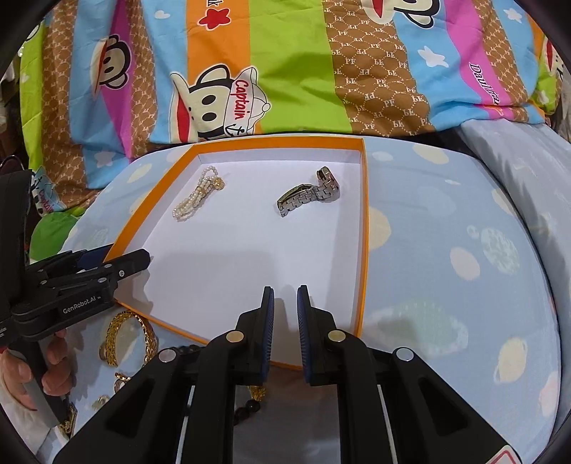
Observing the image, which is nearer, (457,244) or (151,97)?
(457,244)

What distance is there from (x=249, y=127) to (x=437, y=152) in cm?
30.5

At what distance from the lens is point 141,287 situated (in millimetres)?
160

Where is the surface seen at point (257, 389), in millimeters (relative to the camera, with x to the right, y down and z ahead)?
(-17, 84, 103)

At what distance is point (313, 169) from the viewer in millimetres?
222

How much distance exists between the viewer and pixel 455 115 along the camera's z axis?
9.00 inches

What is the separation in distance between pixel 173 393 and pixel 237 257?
4.80 inches

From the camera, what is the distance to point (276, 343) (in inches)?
4.80

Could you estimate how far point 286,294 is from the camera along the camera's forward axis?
0.465 feet

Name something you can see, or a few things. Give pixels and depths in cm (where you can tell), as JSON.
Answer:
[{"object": "gold chain bracelet", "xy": [130, 336]}, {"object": "silver watch", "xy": [309, 193], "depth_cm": 18.7}, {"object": "pearl bracelet", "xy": [196, 196]}]

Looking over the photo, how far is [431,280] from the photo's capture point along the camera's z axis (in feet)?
0.422

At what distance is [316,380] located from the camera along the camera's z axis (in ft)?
0.207

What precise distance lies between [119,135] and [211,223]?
0.519 m

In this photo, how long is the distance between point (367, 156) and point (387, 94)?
14.3cm

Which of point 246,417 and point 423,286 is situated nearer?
point 246,417

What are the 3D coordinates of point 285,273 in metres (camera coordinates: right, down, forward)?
(-0.001, 0.024, 0.152)

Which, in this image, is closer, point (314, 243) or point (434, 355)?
point (434, 355)

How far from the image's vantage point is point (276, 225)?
18.1 cm
